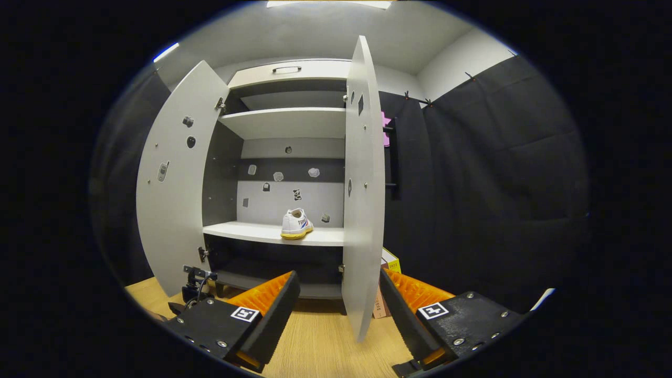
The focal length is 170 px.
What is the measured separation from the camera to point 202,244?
0.394 metres

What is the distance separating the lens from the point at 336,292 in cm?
43.4

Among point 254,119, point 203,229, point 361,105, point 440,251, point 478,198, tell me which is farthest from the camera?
point 440,251

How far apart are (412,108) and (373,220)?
1.139 metres

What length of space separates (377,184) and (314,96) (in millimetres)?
608

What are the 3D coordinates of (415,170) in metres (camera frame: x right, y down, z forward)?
(0.458, -0.151, 0.897)

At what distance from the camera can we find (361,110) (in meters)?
0.254

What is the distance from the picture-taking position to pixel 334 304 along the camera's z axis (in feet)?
1.651

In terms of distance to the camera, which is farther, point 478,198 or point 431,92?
point 431,92

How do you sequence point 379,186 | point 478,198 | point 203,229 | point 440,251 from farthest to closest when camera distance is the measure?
1. point 440,251
2. point 478,198
3. point 203,229
4. point 379,186

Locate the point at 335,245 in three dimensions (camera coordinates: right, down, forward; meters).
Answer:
(-0.005, 0.171, 0.456)

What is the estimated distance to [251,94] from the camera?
0.508m

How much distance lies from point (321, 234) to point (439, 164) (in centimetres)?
84.9

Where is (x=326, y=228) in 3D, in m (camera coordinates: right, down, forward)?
(-0.044, 0.170, 0.704)

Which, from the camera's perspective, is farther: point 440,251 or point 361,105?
point 440,251

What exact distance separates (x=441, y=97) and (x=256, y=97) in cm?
114.2

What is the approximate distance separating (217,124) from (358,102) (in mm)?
509

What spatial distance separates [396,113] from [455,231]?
2.932 ft

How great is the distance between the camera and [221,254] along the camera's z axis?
0.516 metres

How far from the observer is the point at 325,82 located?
0.484 metres

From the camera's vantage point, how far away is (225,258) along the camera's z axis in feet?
1.788

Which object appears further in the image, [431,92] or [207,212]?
[431,92]

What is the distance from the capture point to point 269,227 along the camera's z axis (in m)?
0.641
